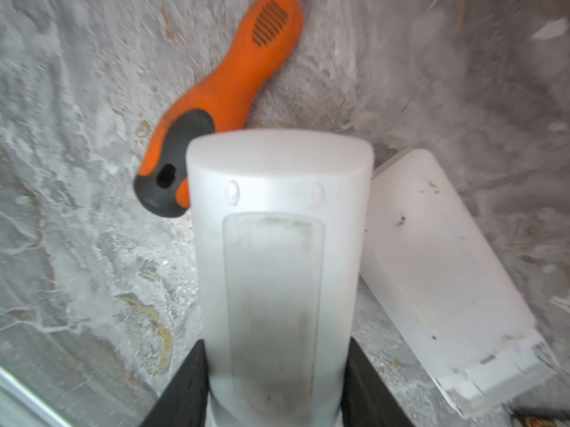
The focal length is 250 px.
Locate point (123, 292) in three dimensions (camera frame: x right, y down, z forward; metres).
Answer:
(-0.097, 0.044, 0.145)

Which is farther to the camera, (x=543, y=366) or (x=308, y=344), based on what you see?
(x=543, y=366)

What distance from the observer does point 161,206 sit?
0.342 feet

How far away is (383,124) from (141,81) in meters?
0.12

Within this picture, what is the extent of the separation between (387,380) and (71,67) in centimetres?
23.4

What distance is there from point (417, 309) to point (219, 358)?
9.2cm

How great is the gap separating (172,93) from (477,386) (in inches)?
8.07

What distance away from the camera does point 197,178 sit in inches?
2.48

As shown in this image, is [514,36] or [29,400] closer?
[514,36]

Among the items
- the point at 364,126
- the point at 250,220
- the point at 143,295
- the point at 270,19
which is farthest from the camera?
the point at 143,295

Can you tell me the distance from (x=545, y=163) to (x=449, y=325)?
0.272ft

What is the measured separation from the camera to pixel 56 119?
127 mm

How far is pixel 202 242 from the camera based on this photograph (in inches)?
2.67

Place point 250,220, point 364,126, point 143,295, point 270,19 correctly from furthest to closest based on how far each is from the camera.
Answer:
point 143,295, point 364,126, point 270,19, point 250,220

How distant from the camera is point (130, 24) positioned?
118 millimetres

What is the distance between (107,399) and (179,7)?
222 millimetres

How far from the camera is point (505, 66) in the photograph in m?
0.12

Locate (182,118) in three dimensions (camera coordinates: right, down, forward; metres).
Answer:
(-0.041, -0.035, 0.097)

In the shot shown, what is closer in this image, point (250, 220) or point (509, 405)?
point (250, 220)

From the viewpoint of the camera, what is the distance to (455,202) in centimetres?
11.2

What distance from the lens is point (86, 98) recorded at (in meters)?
0.12

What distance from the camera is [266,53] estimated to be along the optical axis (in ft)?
0.33

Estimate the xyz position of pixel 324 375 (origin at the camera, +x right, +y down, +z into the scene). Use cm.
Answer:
(1.1, 4.4, 7.5)
